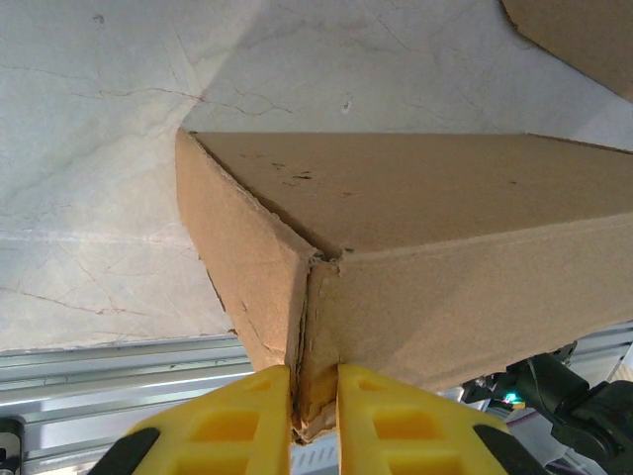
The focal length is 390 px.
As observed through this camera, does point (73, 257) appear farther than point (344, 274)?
Yes

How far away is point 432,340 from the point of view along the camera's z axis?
0.349 feet

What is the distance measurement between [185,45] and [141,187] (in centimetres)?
7.5

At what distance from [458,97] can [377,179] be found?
18.1cm

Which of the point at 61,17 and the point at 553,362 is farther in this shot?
the point at 553,362

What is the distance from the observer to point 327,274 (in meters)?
0.077

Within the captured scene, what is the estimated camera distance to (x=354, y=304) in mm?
84

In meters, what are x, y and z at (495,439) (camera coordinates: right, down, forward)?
(0.028, 0.031, 0.059)

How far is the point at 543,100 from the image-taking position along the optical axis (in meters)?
0.318

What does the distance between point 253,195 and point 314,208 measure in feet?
0.071

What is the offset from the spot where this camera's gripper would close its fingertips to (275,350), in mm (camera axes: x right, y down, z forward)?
(-10, -7, 6)

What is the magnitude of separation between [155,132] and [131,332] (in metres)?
0.121

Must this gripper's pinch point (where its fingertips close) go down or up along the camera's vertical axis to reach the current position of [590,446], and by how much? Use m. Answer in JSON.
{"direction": "down", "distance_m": 0.167}

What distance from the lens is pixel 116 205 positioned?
8.01 inches

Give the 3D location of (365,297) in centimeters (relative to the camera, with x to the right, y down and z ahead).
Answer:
(1.2, 1.3, 8.5)

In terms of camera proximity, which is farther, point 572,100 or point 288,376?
point 572,100

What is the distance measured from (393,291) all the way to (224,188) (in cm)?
7.0

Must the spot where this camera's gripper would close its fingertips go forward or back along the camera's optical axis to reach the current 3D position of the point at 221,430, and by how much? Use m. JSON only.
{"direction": "back", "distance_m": 0.021}

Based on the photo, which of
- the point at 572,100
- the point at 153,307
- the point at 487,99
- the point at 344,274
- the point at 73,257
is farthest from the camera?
the point at 572,100

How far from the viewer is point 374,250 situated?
0.082 meters

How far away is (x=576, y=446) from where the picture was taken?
1.286ft

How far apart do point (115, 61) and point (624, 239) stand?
220 millimetres

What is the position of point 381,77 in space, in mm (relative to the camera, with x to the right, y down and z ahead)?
(44, -101, 243)

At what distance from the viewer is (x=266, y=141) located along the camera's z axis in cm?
19.5

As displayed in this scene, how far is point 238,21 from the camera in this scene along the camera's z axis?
0.195 m

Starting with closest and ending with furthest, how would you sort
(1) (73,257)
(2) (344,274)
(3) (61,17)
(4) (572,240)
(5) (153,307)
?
(2) (344,274) → (4) (572,240) → (3) (61,17) → (1) (73,257) → (5) (153,307)

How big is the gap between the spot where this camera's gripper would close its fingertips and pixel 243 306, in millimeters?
40
